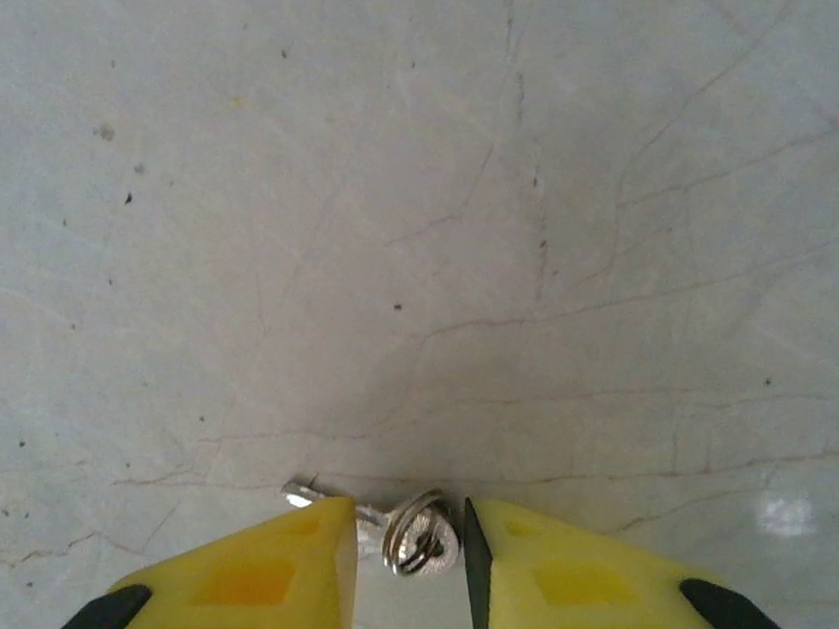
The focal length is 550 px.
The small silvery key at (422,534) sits 3 millimetres from the gripper's fingertips.
